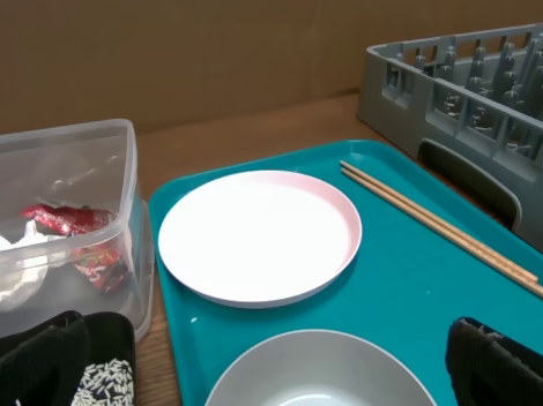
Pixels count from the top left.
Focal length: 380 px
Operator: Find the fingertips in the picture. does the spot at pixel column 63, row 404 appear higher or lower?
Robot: lower
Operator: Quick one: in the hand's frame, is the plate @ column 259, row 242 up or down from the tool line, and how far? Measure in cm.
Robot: down: 12.1
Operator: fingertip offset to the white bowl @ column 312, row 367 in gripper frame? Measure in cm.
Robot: right: 2.7, then down: 12.1, then forward: 9.0
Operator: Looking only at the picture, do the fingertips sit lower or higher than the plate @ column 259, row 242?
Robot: lower
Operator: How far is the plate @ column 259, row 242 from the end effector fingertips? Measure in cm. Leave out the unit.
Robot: 26.1
